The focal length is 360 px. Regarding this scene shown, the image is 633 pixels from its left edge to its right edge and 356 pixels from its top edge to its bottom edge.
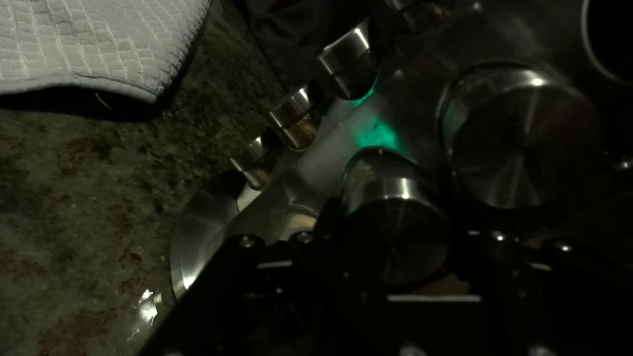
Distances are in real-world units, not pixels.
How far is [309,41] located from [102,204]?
1.501 feet

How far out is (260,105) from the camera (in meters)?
0.454

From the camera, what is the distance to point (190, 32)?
15.17 inches

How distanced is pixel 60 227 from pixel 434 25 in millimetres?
260

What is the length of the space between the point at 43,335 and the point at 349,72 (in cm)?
23.2

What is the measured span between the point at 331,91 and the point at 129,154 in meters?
0.177

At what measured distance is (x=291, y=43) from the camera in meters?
0.582

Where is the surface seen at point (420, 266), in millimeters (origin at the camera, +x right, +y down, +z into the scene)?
(42, 36, 149)

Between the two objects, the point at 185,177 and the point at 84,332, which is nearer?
the point at 84,332

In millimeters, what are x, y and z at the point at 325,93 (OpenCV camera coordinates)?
(4, -59, 250)

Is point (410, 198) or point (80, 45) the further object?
point (80, 45)

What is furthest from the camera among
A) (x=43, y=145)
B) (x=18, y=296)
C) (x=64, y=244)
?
(x=43, y=145)

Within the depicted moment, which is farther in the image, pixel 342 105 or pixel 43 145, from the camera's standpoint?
pixel 43 145

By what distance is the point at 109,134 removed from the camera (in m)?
0.295

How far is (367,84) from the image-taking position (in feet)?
0.734

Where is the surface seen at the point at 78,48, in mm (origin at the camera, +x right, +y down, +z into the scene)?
(-198, -107, 298)

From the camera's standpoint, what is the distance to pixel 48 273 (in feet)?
0.722

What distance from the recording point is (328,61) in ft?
0.730

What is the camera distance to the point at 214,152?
361 millimetres

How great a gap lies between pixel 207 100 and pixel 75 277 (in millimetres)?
224

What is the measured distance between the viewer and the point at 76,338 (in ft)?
0.696

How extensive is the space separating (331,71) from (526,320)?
0.590ft

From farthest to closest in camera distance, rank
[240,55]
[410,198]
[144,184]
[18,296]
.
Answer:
[240,55], [144,184], [18,296], [410,198]
